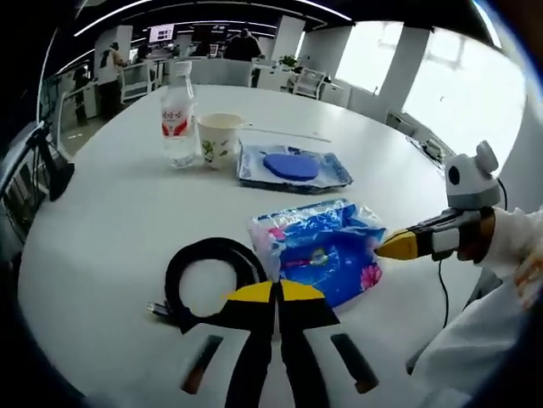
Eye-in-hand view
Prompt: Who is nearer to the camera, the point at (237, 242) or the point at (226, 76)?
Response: point at (237, 242)

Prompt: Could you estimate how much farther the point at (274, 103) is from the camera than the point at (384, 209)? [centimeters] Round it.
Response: 33

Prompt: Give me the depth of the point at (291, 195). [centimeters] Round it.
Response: 29

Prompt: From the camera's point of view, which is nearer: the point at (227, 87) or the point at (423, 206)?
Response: point at (423, 206)

